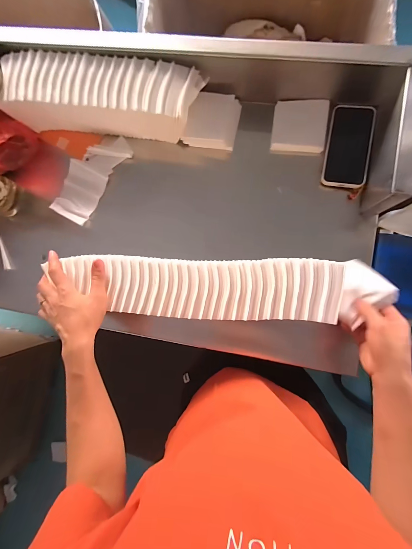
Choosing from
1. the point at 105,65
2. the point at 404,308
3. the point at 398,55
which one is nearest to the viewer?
the point at 398,55

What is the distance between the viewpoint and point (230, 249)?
581 millimetres

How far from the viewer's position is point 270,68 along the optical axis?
1.581ft

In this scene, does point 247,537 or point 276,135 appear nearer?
point 247,537

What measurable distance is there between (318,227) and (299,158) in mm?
140

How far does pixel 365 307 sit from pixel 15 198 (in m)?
0.734

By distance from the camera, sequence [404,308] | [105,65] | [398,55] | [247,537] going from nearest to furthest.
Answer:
[247,537], [398,55], [105,65], [404,308]

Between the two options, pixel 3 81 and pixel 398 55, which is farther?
pixel 3 81

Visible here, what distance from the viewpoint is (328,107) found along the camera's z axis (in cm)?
49.1

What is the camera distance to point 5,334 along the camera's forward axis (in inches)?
54.42

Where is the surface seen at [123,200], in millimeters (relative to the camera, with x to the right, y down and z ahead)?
(-179, -162, 561)

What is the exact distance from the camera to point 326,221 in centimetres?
51.7

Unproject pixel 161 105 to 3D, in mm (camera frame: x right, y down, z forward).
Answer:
(-77, -294, 448)

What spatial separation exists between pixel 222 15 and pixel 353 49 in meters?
0.590

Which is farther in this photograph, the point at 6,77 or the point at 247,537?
the point at 6,77

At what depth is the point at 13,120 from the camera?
51.9 centimetres

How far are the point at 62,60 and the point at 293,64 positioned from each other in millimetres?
426

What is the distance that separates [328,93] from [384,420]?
55.5 cm

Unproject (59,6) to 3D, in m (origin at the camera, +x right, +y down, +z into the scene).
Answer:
(-0.521, -0.953, 0.916)

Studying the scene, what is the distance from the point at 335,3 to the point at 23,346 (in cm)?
191.0

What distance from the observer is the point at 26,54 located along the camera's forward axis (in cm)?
48.0

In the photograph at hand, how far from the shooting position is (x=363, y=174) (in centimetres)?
47.5

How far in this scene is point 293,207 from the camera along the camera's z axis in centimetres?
53.0
